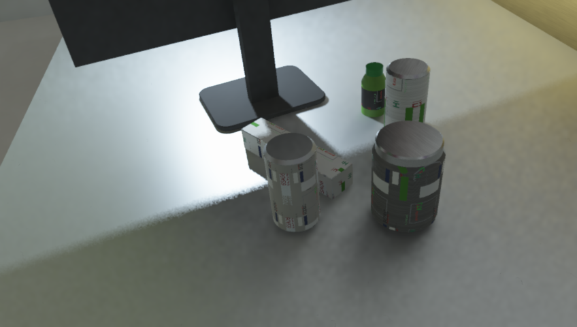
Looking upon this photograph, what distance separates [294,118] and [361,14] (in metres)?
0.512

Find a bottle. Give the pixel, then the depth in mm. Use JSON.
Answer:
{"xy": [373, 90], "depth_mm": 808}

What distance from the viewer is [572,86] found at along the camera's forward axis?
2.832 feet

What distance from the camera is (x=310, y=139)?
0.590m

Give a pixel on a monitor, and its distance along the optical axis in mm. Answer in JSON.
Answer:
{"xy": [190, 20], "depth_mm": 790}

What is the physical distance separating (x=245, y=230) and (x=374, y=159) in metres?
0.203

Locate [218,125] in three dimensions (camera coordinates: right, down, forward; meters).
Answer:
(-0.125, -0.068, 0.846)

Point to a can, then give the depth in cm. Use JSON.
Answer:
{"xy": [292, 181], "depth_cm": 57.6}

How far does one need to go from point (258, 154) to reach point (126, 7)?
31.1 cm

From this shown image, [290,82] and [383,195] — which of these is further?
[290,82]

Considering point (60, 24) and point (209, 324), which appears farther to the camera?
point (60, 24)

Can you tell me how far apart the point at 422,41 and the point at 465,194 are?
1.707ft

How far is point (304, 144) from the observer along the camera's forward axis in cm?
58.4

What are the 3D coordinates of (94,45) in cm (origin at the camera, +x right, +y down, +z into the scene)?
(-31.0, -18.8, 75.2)

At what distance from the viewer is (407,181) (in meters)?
0.558

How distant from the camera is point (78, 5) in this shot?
0.712 meters

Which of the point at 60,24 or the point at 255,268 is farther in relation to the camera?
the point at 60,24

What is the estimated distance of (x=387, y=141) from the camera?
0.571m

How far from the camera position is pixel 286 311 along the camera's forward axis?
538 millimetres

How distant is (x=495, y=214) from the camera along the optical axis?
62.9cm
